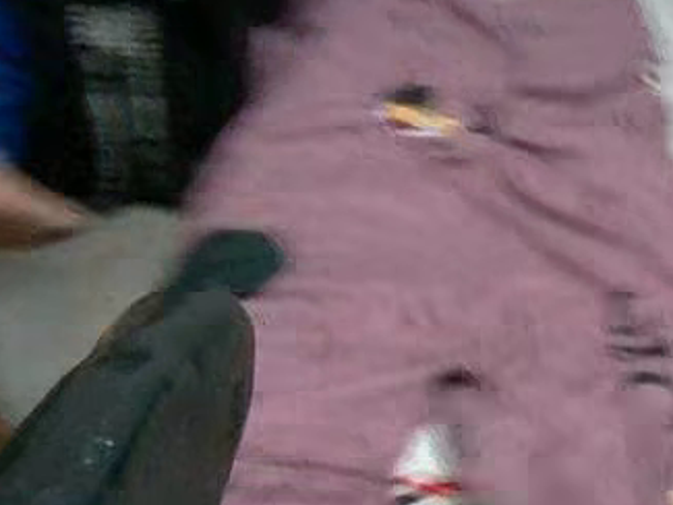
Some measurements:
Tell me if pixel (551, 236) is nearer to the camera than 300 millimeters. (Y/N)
N

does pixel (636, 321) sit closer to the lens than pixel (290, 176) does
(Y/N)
Y

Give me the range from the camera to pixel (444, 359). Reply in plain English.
From the lens, pixel (444, 359) is about 510 millimeters away.

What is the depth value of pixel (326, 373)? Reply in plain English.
Relative to the camera, pixel (326, 373) sits at a depth of 494 millimeters.

